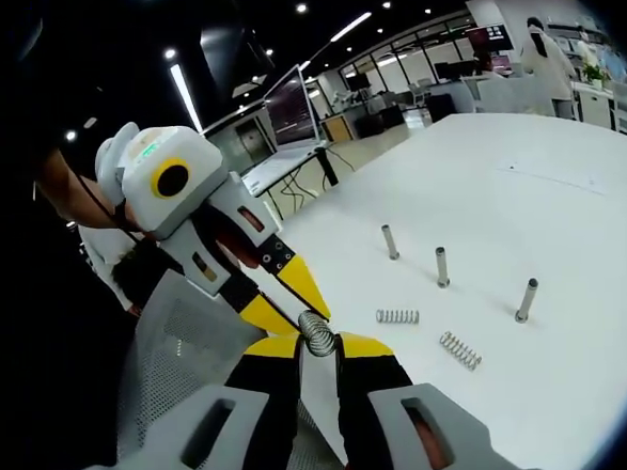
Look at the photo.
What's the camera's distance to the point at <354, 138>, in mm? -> Estimated at 4781 millimetres.
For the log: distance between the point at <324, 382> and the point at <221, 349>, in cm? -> About 15.1 centimetres.
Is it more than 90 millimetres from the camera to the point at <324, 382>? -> yes
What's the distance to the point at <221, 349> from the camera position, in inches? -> That's 10.6 inches.
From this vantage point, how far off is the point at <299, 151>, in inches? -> Maybe 25.8 inches.
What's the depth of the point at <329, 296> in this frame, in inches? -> 13.1 inches.
